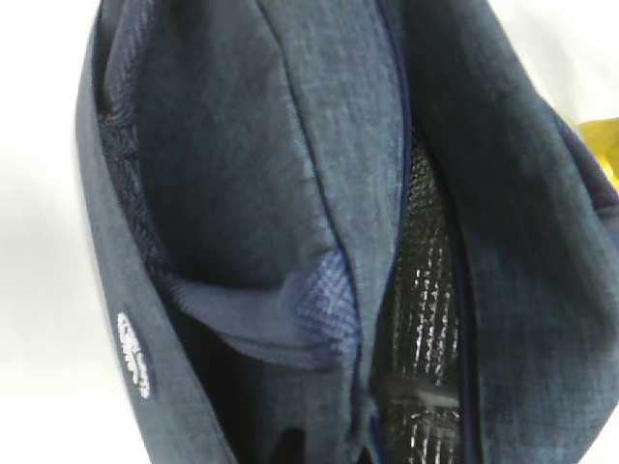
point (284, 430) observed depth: 11.3 cm
